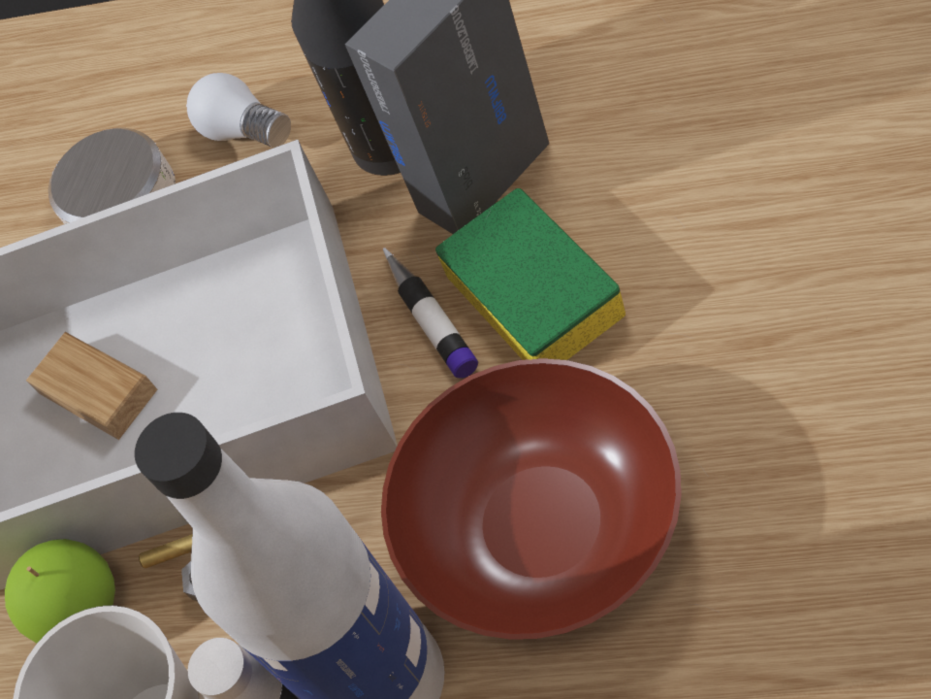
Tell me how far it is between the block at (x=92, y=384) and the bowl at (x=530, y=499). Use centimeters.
Roughly 30.1 centimeters.
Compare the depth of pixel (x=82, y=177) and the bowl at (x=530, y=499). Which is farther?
Pixel (x=82, y=177), I'd say.
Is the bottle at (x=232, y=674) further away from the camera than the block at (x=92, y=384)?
no
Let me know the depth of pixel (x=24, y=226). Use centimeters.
Somewhere near 105.0 centimeters.
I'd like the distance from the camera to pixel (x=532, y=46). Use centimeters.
Somewhere near 102.7 centimeters.
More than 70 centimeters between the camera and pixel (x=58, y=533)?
yes
